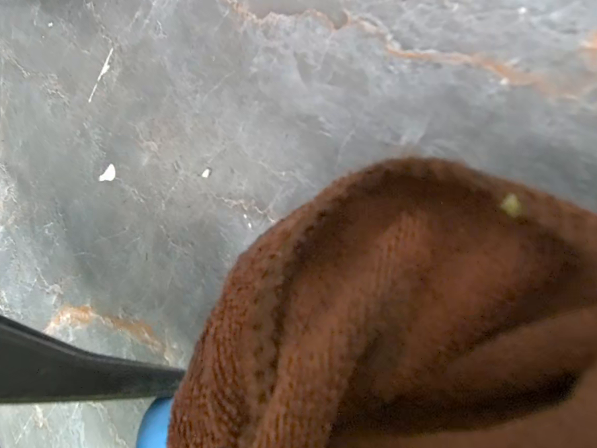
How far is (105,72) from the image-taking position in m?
0.191

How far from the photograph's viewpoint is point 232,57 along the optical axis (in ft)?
0.504

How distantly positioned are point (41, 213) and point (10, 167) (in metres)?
0.045

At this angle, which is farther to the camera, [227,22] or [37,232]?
[37,232]

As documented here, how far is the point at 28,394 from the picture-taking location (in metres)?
0.096

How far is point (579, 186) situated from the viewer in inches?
4.02

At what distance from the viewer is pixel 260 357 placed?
79mm

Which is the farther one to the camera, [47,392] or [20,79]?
[20,79]

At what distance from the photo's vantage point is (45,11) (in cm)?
22.2

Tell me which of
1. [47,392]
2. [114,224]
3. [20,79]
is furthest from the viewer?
[20,79]

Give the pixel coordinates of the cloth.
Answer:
(522, 401)

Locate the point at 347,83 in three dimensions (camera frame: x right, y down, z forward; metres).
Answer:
(0.013, -0.038, 0.131)

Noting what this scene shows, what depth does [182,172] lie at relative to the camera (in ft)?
0.528

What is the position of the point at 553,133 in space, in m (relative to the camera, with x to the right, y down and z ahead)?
(0.056, -0.019, 0.105)

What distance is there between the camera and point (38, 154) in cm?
21.3

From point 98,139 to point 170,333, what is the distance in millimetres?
89

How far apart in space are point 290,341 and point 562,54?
0.085 metres
